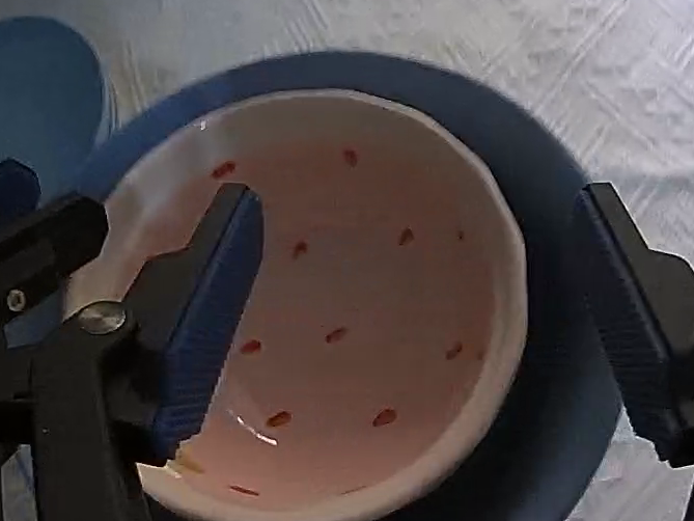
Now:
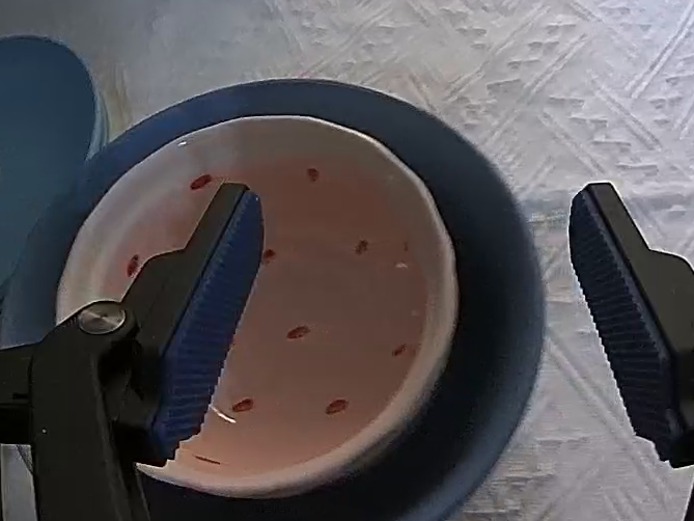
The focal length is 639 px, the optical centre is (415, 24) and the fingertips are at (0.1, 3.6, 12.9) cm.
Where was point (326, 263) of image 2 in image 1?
[366, 255]
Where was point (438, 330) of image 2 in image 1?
[510, 327]
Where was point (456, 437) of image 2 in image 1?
[537, 449]
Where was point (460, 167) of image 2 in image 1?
[521, 140]
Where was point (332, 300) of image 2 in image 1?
[374, 296]
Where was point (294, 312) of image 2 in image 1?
[331, 312]
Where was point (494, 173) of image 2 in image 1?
[560, 145]
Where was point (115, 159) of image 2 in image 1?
[126, 145]
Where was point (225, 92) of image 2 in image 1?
[244, 69]
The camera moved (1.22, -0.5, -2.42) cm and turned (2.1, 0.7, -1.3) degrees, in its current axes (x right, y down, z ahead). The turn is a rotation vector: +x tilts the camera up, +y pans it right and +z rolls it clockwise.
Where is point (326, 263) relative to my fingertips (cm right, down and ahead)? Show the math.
Match in image 1: (366, 255)
Lens distortion: too large to triangulate
Estimated depth ~ 20.9 cm
Right of the camera ~ -3.1 cm
Down from the camera ~ 8.3 cm
From the fingertips = (right, down, depth) - fingertips = (-3.1, 8.3, 20.9) - (0.1, 3.6, 12.9) = (-3.2, 4.7, 8.0) cm
Between the fingers? no
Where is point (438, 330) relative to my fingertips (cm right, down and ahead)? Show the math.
Match in image 1: (510, 327)
Lens distortion: too large to triangulate
Estimated depth ~ 14.6 cm
Right of the camera ~ 0.6 cm
Down from the camera ~ 7.6 cm
From the fingertips = (right, down, depth) - fingertips = (0.6, 7.6, 14.6) - (0.1, 3.6, 12.9) = (0.5, 4.0, 1.7) cm
Between the fingers? no
